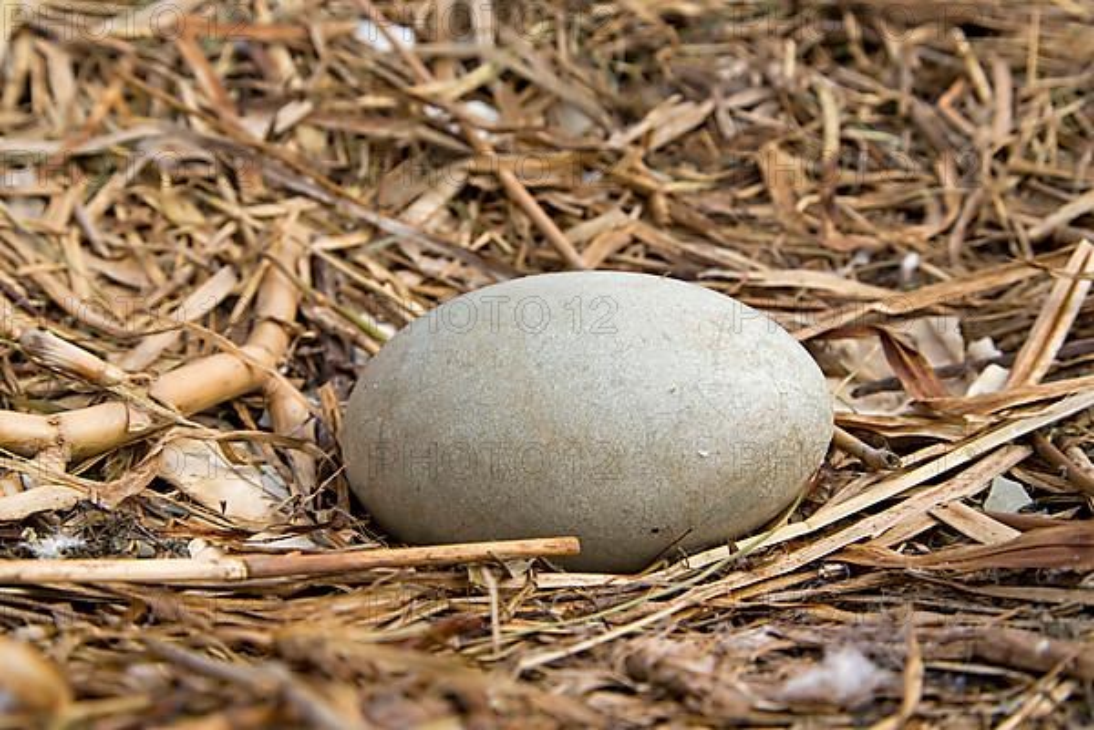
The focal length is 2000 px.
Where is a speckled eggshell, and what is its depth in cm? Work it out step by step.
Pixel: (588, 418)
Edge pixels: (347, 426), (828, 411)
Size in pixels = √((828 - 347)² + (426 - 411)²) = 481 px
Real size ≈ 11.0 cm
Depth = focal length · real size / size in pixels = 2000 · 11.0 / 481 = 45.7 cm
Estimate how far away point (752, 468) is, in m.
0.454
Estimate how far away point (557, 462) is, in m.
0.450
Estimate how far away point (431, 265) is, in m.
0.588
